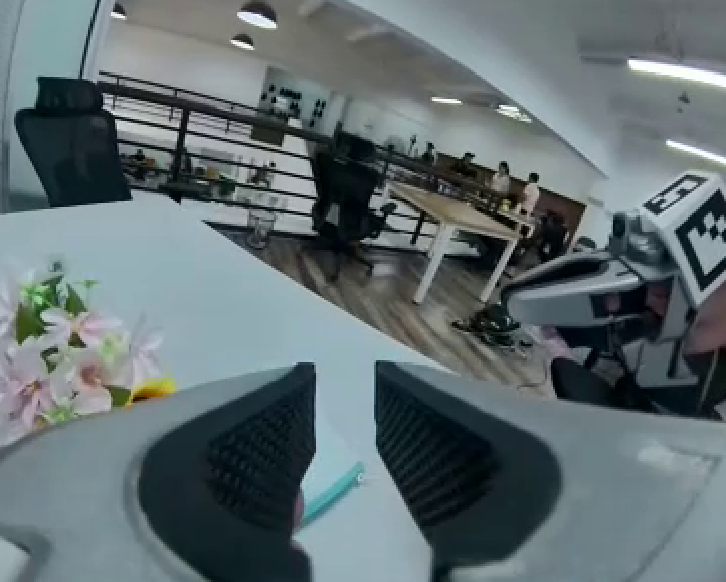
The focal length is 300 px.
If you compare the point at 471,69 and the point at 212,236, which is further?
the point at 471,69

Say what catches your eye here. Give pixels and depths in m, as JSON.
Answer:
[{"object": "zipper", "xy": [332, 492], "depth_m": 0.336}]

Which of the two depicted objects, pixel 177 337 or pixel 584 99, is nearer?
pixel 177 337

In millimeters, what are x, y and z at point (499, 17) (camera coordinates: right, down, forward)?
(1552, -2834, 2274)

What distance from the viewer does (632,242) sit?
0.201 meters

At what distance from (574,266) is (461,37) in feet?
10.669

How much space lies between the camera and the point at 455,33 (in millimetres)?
2206

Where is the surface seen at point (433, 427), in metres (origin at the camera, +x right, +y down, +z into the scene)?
(0.020, 0.040, 0.087)

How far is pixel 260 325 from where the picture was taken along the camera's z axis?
0.557 meters

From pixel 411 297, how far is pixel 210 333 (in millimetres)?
2216

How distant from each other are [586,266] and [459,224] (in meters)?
2.053

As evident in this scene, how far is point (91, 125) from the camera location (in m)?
0.924

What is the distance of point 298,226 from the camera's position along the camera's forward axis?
105.98 inches

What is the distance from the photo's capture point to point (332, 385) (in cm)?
50.4

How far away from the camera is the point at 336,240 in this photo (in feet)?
7.246

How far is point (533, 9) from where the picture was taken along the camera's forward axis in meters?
2.349

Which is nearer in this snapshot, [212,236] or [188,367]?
[188,367]

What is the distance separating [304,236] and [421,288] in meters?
1.115
